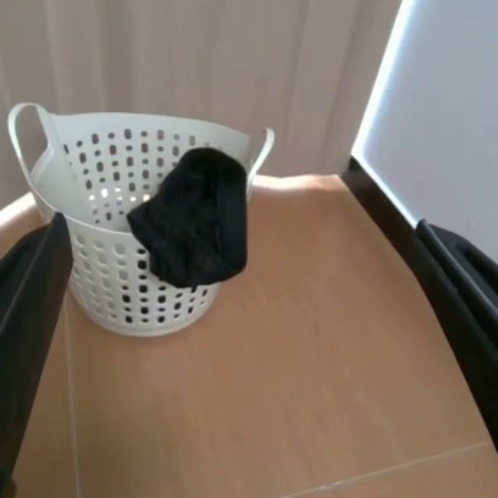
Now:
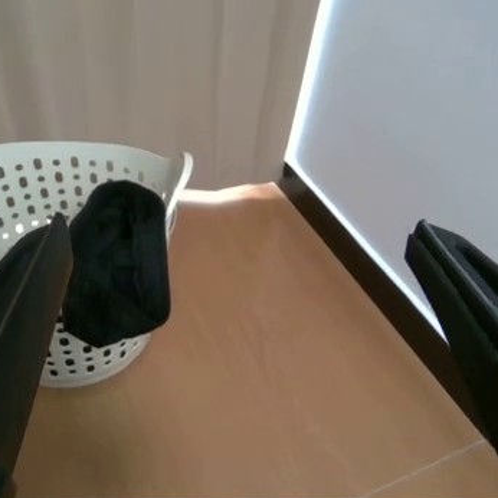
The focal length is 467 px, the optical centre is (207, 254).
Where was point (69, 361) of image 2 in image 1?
[144, 310]
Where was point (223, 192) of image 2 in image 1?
[288, 180]
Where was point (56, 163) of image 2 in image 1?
[144, 134]
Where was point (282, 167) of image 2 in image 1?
[348, 160]
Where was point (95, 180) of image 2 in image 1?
[177, 153]
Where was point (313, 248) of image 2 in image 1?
[372, 239]
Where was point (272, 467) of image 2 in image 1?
[320, 428]
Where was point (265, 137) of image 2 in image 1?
[334, 130]
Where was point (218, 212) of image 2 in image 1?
[282, 198]
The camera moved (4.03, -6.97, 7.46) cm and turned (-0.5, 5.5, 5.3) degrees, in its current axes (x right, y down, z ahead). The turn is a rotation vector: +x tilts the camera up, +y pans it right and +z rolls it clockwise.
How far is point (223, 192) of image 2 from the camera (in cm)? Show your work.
In image 1: (288, 180)
Lens distortion: small
Without the rotation = (288, 180) rotated by (0.5, -5.5, -5.3) degrees = (235, 172)
Disparity in y = 172 − 192 = -20 px
Pixels from centre = 172 − 254 = -82 px
Depth = (focal length × move down − pixels from centre × move ahead) ÷ disparity = (467 × (-6.97) − (-82) × 7.46) ÷ (-20) = (-3254.99 − (-611.72)) ÷ (-20) = -2643.27 ÷ (-20) = 132.2 cm
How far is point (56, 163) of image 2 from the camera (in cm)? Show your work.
In image 1: (144, 134)
Lens distortion: small
Without the rotation = (144, 134) rotated by (0.5, -5.5, -5.3) degrees = (86, 136)
Disparity in x = 86 − 56 = 30 px
Pixels from centre = 86 − 207 = -121 px
Depth = (focal length × move right − pixels from centre × move ahead) ÷ disparity = (467 × 4.03 − (-121) × 7.46) ÷ 30 = (1882.01 − (-902.66)) ÷ 30 = 2784.67 ÷ 30 = 92.8 cm
